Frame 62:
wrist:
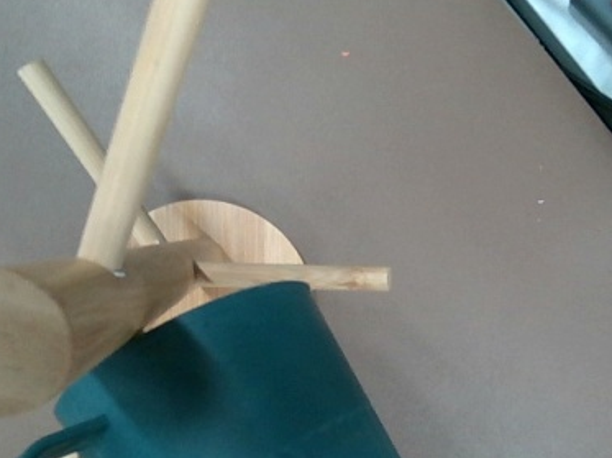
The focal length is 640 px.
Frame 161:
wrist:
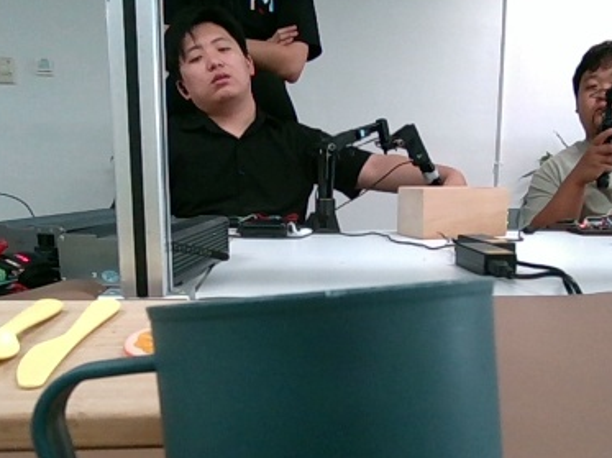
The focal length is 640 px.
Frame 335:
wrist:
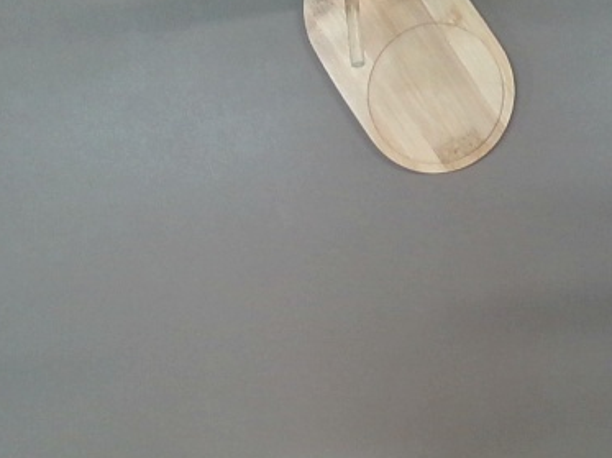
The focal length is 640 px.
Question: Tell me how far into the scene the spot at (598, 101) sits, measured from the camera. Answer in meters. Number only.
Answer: 0.552

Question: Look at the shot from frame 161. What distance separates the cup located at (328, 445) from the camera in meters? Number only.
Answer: 0.107

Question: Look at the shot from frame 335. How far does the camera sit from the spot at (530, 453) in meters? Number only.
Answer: 0.596

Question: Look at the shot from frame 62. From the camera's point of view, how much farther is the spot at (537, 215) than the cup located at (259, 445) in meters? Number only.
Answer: 0.255

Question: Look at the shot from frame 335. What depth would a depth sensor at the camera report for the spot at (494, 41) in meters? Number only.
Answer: 0.552

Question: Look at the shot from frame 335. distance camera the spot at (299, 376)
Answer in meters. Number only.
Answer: 0.621

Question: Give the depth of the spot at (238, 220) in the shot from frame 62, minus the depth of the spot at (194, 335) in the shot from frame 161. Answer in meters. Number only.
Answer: 0.269

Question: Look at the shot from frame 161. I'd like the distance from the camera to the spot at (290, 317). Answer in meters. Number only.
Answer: 0.110

